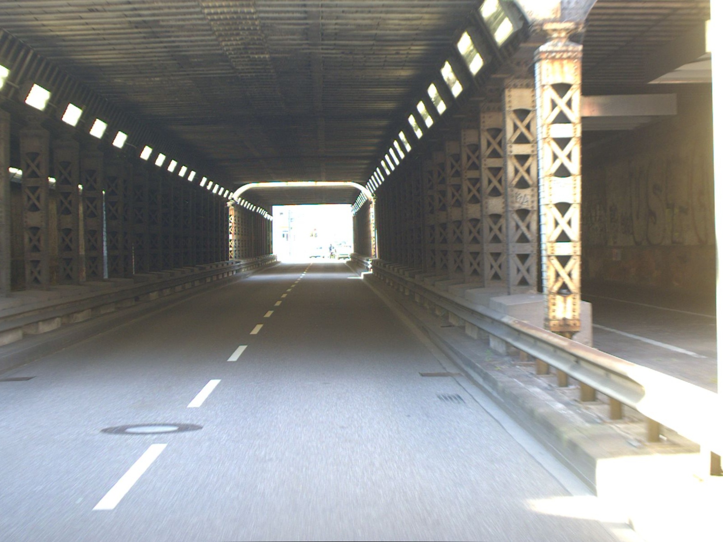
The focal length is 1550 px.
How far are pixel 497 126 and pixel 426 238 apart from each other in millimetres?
22567

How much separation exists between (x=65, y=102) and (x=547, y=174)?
389 inches

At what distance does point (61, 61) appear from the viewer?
25772 millimetres

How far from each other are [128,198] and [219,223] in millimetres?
27525

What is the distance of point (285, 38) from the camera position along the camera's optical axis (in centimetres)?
2402

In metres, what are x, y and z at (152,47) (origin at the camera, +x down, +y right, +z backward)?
(-3.52, -3.32, -24.53)

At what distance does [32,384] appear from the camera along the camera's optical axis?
18865 millimetres

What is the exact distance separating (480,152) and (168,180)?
20.4 metres

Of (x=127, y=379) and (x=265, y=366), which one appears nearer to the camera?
(x=127, y=379)

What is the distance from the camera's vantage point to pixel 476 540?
8.32m

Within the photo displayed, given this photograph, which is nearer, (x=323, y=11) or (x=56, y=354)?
(x=323, y=11)

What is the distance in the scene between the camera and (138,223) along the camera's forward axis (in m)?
38.0

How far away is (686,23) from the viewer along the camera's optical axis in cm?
2252

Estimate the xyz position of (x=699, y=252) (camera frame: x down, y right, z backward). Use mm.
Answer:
(-438, 8076, -37079)

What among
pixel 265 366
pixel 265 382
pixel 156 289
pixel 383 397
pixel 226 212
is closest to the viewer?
pixel 383 397

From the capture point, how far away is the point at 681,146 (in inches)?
1551

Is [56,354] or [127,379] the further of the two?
[56,354]

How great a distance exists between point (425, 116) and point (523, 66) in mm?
14981

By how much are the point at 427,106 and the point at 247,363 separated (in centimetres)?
1623

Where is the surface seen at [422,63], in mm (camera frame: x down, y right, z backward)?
(-3666, 1084, -27434)

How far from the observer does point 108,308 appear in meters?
30.5

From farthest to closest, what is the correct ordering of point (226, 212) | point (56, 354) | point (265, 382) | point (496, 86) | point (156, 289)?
point (226, 212) → point (156, 289) → point (496, 86) → point (56, 354) → point (265, 382)

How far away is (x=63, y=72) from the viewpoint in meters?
26.5
